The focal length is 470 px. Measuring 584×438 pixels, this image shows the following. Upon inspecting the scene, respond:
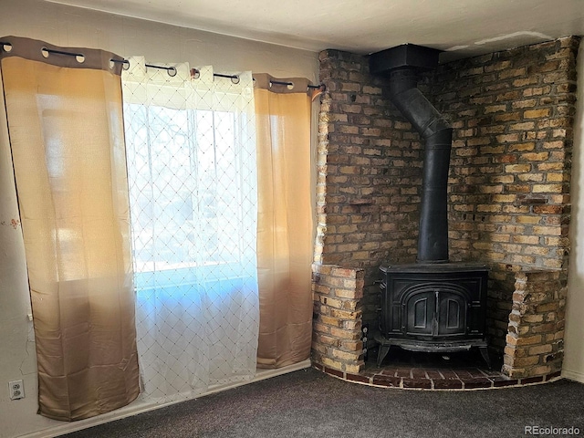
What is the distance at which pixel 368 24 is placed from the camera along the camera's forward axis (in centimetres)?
280

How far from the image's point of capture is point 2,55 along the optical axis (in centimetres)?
226

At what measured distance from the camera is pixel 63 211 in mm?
2438

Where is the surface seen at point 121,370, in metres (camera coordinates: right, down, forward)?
(-0.96, 0.85, 2.64)

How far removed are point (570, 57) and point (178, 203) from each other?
272 cm

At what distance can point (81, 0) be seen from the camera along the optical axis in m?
2.41

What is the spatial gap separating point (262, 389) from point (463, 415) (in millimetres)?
1252

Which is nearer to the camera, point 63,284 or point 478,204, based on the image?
point 63,284

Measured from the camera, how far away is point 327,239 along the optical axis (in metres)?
3.43

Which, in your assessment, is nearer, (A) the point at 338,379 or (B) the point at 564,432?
(B) the point at 564,432

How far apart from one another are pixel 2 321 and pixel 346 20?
8.16 feet

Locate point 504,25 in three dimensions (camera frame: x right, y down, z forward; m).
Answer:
(1.28, -1.17, 2.83)

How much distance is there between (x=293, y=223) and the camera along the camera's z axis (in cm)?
328

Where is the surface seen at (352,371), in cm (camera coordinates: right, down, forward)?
(42, 105, 321)

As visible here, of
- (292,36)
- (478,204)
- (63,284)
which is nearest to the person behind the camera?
(63,284)

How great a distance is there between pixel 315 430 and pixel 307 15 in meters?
2.30

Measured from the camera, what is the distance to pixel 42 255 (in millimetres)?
2396

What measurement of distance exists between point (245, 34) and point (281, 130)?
2.13 feet

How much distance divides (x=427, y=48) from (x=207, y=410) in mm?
2826

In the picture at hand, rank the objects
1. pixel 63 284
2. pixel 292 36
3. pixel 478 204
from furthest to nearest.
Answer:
1. pixel 478 204
2. pixel 292 36
3. pixel 63 284

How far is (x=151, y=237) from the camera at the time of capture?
2.71 m

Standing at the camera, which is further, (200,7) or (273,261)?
(273,261)

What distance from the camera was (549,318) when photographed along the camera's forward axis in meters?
3.19
